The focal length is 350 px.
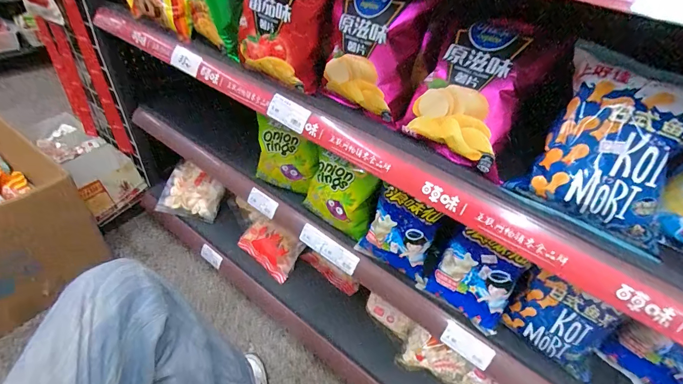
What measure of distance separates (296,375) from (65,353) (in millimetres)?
561

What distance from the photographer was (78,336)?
0.44 metres

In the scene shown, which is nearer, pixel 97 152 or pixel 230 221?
pixel 230 221

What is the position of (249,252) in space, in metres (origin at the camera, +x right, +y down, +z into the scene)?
(-0.270, 0.176, 1.014)

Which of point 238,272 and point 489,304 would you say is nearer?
point 489,304

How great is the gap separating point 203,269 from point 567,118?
3.560ft

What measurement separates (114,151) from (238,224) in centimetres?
55.3

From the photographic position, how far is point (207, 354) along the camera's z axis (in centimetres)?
58.5

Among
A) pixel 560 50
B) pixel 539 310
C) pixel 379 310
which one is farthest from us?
pixel 379 310

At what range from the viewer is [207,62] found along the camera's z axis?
27.42 inches

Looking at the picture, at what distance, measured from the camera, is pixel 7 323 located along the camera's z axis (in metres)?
0.87

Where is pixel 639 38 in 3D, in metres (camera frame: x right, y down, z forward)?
(0.315, -0.162, 0.367)

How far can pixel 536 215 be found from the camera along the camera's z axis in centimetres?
41.1

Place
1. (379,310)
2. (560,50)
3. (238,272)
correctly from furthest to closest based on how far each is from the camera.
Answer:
(238,272) > (379,310) > (560,50)

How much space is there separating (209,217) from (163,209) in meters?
0.15

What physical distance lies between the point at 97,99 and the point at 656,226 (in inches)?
56.84

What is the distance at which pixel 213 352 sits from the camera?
24.48 inches

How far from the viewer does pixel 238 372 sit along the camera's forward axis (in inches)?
26.29

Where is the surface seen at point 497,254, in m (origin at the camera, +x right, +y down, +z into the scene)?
(0.224, 0.090, 0.496)

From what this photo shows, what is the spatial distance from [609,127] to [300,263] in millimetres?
775

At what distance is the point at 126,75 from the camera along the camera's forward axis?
97.8 centimetres

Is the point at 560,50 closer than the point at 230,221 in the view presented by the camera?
Yes

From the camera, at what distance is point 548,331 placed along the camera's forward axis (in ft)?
1.64
